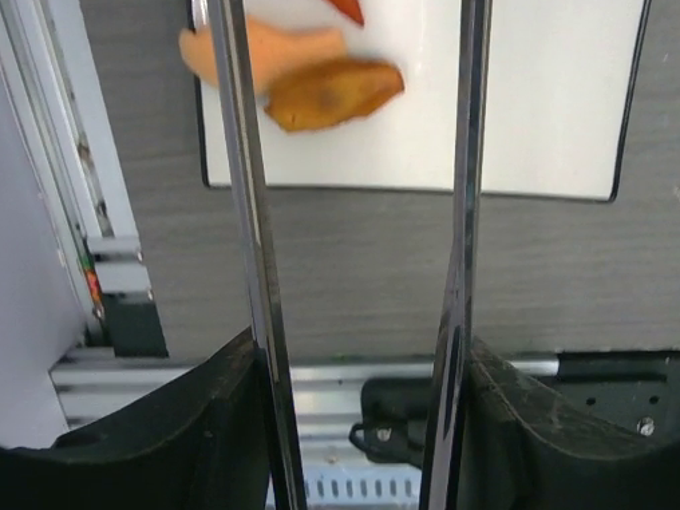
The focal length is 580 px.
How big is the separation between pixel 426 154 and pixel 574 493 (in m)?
0.264

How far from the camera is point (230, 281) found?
36.6 cm

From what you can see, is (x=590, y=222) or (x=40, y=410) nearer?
(x=590, y=222)

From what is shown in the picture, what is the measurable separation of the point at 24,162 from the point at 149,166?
4.24 inches

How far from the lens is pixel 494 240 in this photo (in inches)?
13.21

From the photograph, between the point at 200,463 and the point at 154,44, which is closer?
the point at 200,463

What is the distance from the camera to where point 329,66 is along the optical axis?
281mm

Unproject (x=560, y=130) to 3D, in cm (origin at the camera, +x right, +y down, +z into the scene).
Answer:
(11.1, -6.2, 28.4)

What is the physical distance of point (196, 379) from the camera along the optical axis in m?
0.100

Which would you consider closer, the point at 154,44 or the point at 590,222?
the point at 154,44

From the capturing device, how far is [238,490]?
97mm

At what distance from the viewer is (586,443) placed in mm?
66

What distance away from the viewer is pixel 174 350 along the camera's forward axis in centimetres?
39.4

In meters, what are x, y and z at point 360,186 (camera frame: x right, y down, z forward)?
(0.012, -0.037, 0.311)

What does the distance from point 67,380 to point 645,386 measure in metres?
0.393

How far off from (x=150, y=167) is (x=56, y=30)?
0.088 meters

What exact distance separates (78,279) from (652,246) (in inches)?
14.76

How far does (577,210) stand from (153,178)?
0.244m

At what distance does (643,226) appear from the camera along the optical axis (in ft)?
1.059

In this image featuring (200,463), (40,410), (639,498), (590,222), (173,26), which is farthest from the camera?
(40,410)

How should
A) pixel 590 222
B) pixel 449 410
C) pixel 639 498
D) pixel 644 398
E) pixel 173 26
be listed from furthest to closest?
1. pixel 644 398
2. pixel 590 222
3. pixel 173 26
4. pixel 449 410
5. pixel 639 498

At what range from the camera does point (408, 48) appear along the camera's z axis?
0.284m

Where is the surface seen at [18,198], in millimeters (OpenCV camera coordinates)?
(-206, -36, 380)
